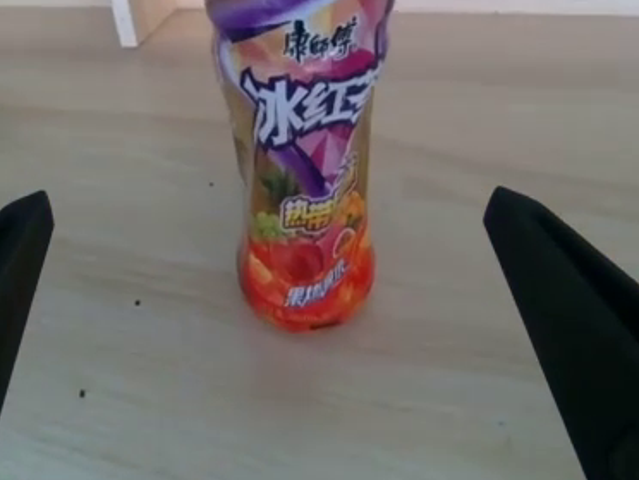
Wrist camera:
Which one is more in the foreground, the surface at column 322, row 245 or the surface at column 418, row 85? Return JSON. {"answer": "surface at column 322, row 245"}
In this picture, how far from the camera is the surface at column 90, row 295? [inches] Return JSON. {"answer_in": 11.1}
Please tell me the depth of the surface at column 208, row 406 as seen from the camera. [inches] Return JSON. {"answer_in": 9.2}
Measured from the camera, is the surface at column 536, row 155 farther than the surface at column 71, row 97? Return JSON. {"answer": false}
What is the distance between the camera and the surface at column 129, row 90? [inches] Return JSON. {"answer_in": 17.9}
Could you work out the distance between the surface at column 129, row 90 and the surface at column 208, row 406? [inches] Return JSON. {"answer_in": 12.4}
